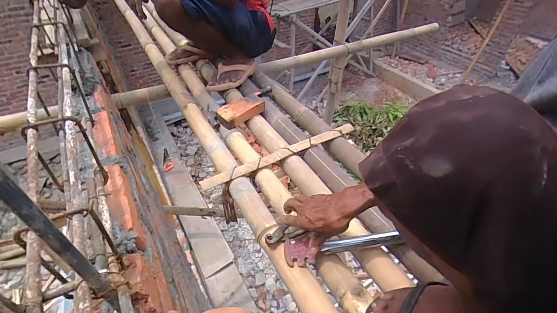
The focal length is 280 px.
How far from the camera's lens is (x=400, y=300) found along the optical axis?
0.502 metres

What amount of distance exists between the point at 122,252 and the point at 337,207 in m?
0.329

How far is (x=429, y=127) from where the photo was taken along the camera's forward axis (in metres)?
0.195

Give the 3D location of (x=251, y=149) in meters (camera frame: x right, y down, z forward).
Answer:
(-0.082, -0.022, 0.872)

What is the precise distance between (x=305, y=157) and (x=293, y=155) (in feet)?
0.123

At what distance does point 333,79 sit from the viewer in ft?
6.449

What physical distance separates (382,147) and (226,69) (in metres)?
1.042

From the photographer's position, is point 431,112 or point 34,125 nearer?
point 431,112

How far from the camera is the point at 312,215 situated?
516 mm

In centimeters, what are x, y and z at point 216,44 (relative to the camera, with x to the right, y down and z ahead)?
(-24.7, -44.5, 112.8)

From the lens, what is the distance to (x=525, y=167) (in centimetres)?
16.6

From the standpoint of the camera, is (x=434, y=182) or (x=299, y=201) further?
(x=299, y=201)

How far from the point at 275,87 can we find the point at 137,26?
1127 millimetres

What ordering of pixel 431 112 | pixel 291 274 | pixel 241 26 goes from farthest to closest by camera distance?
pixel 241 26
pixel 291 274
pixel 431 112

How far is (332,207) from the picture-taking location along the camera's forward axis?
49.8 centimetres

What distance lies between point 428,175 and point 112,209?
392 mm

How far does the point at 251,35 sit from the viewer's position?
1.199 meters

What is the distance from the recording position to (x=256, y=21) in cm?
112.3

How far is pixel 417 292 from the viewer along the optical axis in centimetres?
50.0

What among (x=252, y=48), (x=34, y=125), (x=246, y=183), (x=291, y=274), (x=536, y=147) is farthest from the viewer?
(x=252, y=48)

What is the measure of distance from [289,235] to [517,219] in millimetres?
478

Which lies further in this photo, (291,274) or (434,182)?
(291,274)

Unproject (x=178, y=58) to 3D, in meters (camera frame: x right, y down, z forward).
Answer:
(-0.478, -0.470, 1.363)
